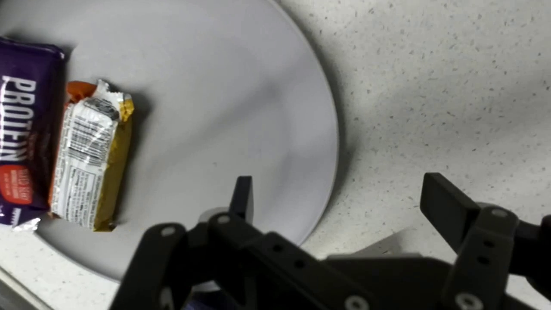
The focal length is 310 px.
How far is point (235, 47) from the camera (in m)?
0.209
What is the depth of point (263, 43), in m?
0.203
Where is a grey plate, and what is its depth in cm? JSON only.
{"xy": [215, 86], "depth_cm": 22.0}
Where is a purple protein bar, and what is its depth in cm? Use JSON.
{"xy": [26, 60], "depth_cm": 20.3}
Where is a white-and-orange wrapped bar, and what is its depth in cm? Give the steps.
Location: (86, 159)
Edges: (80, 225), (105, 81)
Apparent span = sqrt((105 - 80)**2 + (225 - 81)**2) = 146 px
Actual span ~ 11.1 cm
Distance = focal length * actual span / apparent span = 310 * 11.1 / 146 = 23.6 cm
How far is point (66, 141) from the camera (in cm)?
21.2
